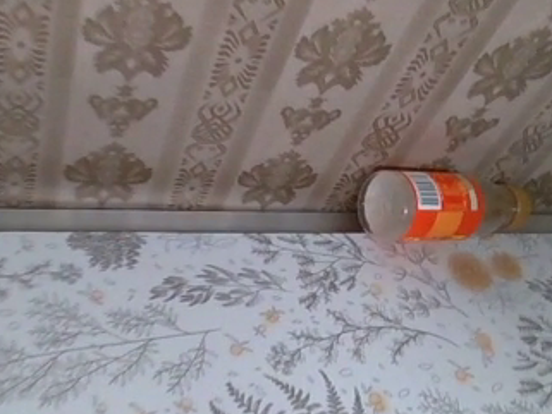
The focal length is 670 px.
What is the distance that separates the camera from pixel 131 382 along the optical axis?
43.9cm

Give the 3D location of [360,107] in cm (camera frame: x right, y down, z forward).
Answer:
(6.1, -7.5, 51.7)

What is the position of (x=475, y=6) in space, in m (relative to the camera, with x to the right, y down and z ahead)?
(0.128, -0.132, 0.461)

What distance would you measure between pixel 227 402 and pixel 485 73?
303 millimetres

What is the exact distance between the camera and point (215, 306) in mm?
497

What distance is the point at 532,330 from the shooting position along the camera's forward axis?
0.586 m

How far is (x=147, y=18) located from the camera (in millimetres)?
401

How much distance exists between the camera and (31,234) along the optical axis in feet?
1.569

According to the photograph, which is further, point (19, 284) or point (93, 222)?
point (93, 222)

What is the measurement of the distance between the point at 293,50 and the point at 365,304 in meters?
0.212

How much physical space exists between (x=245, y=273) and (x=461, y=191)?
0.628 feet

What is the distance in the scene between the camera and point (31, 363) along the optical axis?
0.423 meters

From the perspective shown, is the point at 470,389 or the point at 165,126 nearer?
the point at 165,126

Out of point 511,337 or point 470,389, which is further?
point 511,337

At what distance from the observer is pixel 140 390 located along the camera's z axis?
43.8 centimetres

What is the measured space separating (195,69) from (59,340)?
20.5cm

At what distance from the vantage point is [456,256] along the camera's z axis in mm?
611

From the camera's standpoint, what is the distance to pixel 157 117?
47.3 centimetres

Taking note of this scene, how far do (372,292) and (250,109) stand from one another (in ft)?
0.596

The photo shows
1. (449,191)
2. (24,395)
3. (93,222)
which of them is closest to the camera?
(24,395)

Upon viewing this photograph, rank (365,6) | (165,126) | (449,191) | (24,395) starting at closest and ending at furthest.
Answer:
(24,395) → (365,6) → (165,126) → (449,191)

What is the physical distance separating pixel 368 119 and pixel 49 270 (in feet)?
0.876

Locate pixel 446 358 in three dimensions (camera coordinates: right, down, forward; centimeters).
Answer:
(12.9, 11.7, 54.1)
